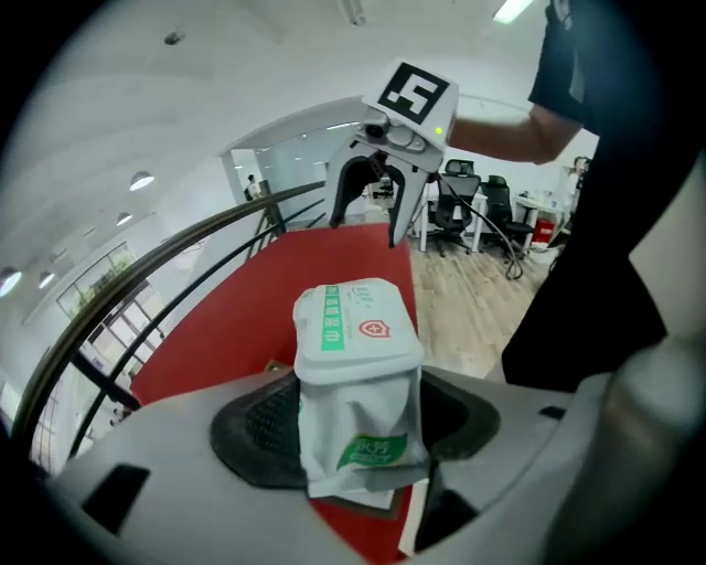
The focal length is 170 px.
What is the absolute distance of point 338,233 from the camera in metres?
0.92

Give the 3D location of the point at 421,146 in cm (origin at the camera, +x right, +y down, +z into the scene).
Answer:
(6.7, -14.0, 13.4)

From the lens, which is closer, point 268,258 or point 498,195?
point 268,258

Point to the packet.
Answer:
[359, 364]

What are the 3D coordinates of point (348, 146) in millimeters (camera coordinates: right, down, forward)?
(-9, -164, 165)

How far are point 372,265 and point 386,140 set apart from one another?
1.504 ft

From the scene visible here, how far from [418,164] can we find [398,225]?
0.232 ft

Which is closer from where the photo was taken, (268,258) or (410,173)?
(410,173)

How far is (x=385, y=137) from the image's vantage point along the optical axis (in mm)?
141

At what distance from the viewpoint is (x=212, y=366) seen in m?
0.31

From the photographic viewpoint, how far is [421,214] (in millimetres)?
2005

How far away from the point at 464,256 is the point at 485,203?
77.6 cm

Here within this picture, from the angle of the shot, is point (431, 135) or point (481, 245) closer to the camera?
point (431, 135)

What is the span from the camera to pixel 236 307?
503 mm

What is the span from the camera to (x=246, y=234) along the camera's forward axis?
2.35 m

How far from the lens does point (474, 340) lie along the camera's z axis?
1.08m

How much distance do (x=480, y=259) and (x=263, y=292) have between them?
242.4 centimetres

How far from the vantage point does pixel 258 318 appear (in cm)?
44.4
